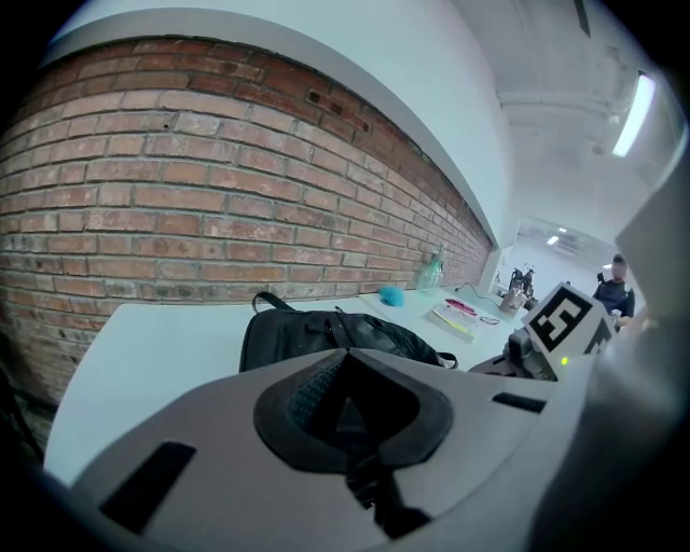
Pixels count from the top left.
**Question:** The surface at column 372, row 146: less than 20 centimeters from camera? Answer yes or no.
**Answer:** no

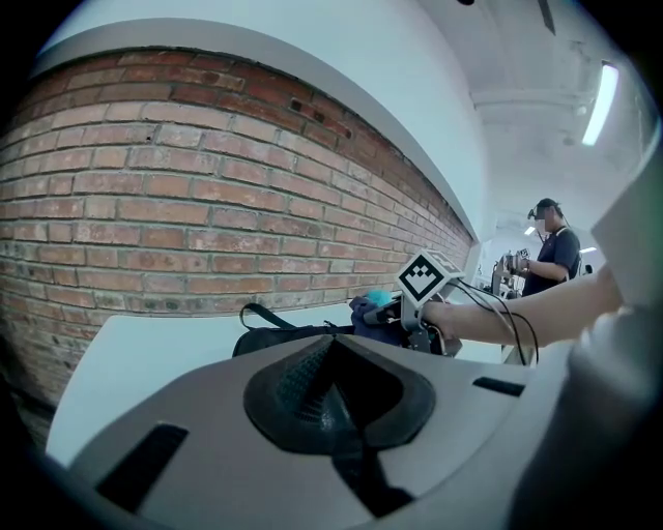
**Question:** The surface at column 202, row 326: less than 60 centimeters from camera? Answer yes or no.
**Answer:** yes

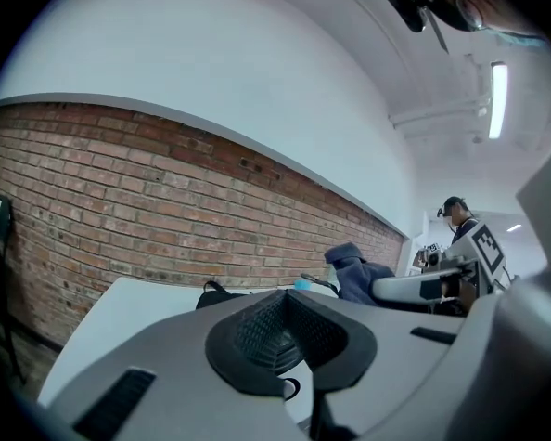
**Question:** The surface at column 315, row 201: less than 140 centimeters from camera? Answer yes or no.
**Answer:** yes

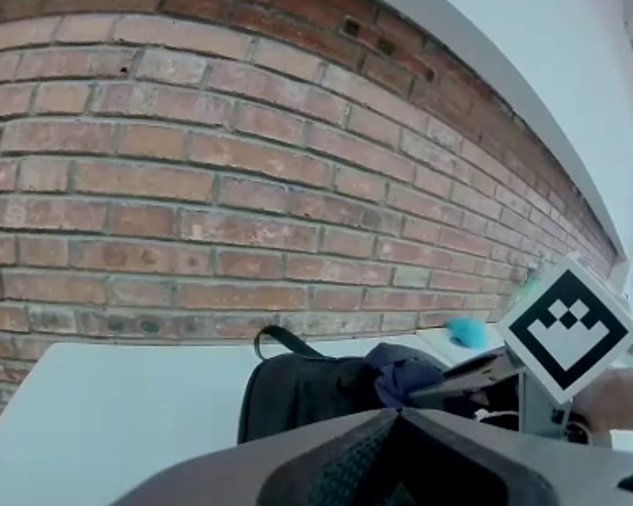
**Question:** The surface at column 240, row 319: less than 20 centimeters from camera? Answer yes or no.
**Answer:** no

